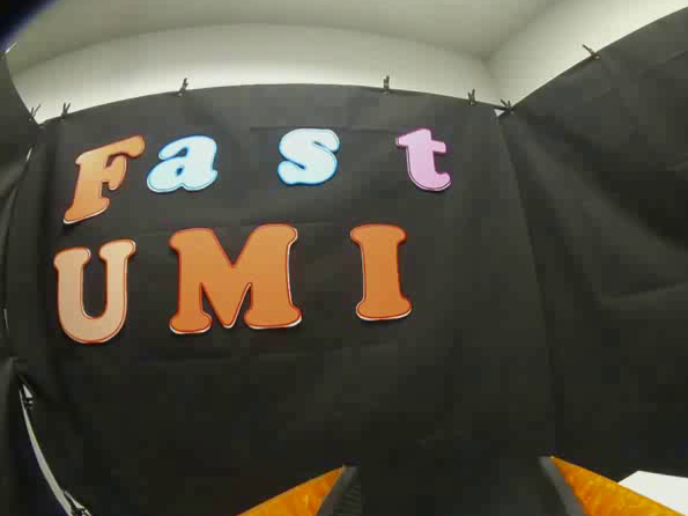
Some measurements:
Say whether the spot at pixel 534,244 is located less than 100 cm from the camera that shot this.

No.

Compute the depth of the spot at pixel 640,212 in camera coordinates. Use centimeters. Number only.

91.5

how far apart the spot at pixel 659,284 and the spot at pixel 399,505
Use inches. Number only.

44.6

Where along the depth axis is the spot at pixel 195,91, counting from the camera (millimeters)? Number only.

1278

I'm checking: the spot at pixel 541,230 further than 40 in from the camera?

Yes.

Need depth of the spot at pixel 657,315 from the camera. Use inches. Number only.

31.4

